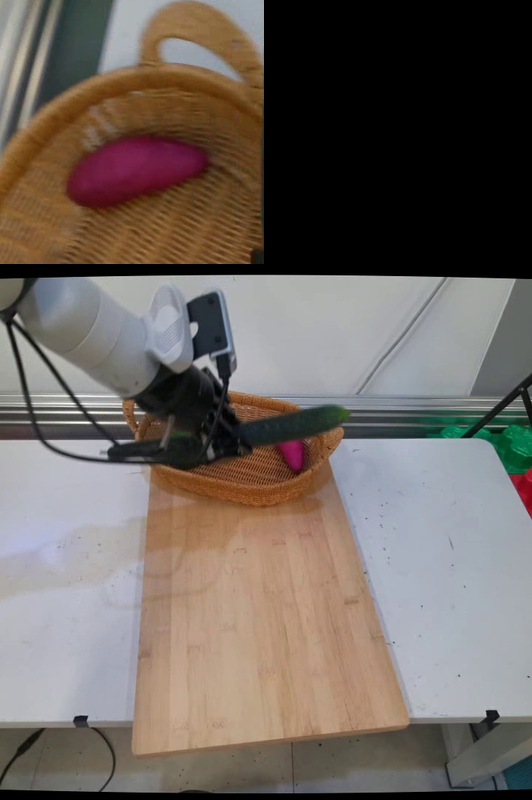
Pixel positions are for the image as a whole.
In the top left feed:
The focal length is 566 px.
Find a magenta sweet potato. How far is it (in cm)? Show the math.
Location: (135, 171)
Edges: (66, 189), (197, 146)
Span in pixels = sqrt((197 - 66)^2 + (189 - 146)^2) = 138 px
True span ≈ 10.7 cm
Depth = focal length * true span / span in pixels = 566 * 10.7 / 138 = 43.9 cm
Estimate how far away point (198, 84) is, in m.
0.388
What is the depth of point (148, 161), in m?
0.413
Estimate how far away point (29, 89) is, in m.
0.644
